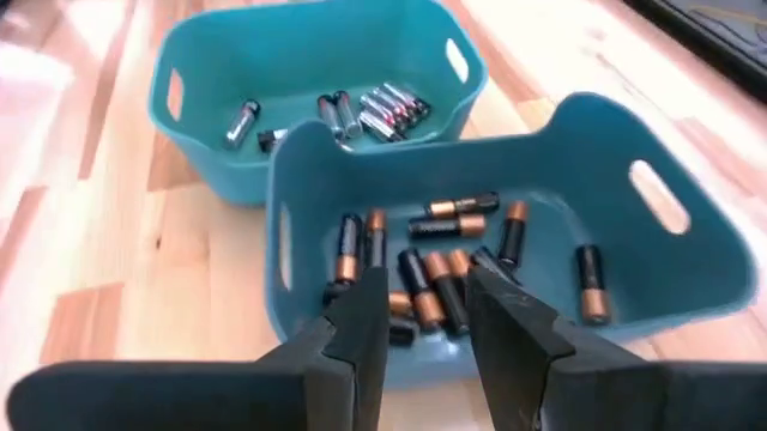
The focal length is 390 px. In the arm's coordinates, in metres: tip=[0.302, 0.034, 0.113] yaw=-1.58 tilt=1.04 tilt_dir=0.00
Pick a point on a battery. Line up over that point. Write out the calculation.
Battery: at (241, 126)
Going straight down, the gripper lands at: (410, 399)
Gap right in the picture ≈ -0.130 m
Gap up in the picture ≈ 0.201 m
Picture right, in the arm's axes = (cos(yaw), sin(yaw)) = (cos(-1.58), sin(-1.58)) = (-0.009, -1.000)
Picture up, in the arm's axes = (-sin(yaw), cos(yaw)) = (1.000, -0.009)
Move = gap right × picture right + gap up × picture up = -0.130 × (-0.009, -1.000) + 0.201 × (1.000, -0.009) = (0.202, 0.128) m
New position = tip + move = (0.302, 0.034) + (0.202, 0.128) = (0.504, 0.162) m
Length of the move = √(0.202² + 0.128²) = 0.239 m
Lined up before the move (within 0.02 m)? 0.239 ≥ 0.02, so no
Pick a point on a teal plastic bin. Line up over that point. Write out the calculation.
Teal plastic bin: at (285, 53)
Going straight down, the gripper lands at: (410, 399)
Gap right in the picture ≈ -0.094 m
Gap up in the picture ≈ 0.249 m
Picture right, in the arm's axes = (cos(yaw), sin(yaw)) = (cos(-1.58), sin(-1.58)) = (-0.009, -1.000)
Picture up, in the arm's axes = (-sin(yaw), cos(yaw)) = (1.000, -0.009)
Move = gap right × picture right + gap up × picture up = -0.094 × (-0.009, -1.000) + 0.249 × (1.000, -0.009) = (0.250, 0.092) m
New position = tip + move = (0.302, 0.034) + (0.250, 0.092) = (0.552, 0.126) m
Length of the move = √(0.250² + 0.092²) = 0.266 m
Lined up before the move (within 0.02 m)? 0.266 ≥ 0.02, so no
